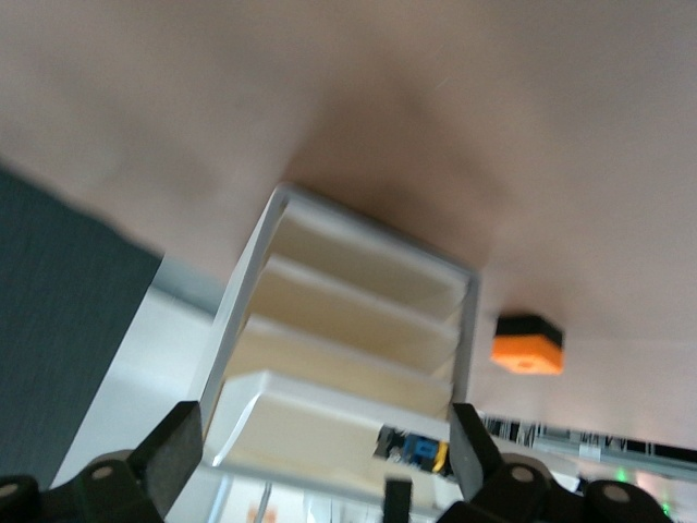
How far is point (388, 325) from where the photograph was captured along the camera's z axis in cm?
51.2

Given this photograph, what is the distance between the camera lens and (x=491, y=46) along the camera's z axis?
0.266 metres

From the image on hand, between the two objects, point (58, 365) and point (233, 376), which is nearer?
point (233, 376)

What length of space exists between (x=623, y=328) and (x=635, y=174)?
12.87 inches

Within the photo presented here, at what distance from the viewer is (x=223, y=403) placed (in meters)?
0.356

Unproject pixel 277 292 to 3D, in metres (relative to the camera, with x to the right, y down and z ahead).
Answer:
(-0.080, 0.028, 0.452)

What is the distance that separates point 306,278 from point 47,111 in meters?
0.349

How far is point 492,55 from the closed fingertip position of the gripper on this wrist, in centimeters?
24.7

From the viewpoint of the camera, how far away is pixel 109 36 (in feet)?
1.133

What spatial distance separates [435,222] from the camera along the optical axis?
0.465 metres

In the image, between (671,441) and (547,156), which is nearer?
(547,156)

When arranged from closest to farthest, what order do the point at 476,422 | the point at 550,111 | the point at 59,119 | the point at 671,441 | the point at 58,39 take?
the point at 476,422 → the point at 550,111 → the point at 58,39 → the point at 59,119 → the point at 671,441

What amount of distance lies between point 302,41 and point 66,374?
2753mm

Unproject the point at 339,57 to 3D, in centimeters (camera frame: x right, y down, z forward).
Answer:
(-0.9, -15.2, 30.5)

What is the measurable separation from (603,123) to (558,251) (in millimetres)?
184

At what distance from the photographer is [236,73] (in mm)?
346

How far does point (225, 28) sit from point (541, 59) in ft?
0.728

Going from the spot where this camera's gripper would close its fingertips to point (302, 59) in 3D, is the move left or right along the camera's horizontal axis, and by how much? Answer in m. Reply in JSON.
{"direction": "left", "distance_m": 0.027}

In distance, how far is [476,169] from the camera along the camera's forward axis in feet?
1.218

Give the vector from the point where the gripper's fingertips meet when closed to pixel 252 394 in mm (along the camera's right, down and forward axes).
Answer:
(-53, 19, 101)

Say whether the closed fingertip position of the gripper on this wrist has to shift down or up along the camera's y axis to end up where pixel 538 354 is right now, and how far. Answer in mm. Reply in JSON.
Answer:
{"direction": "down", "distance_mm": 63}

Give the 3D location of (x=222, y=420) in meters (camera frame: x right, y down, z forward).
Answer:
(-0.105, 0.125, 0.340)

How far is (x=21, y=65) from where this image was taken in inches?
16.21

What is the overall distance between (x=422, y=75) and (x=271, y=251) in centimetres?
24.3

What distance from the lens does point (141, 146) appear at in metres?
0.486

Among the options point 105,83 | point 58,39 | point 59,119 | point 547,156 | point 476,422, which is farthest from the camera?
point 59,119
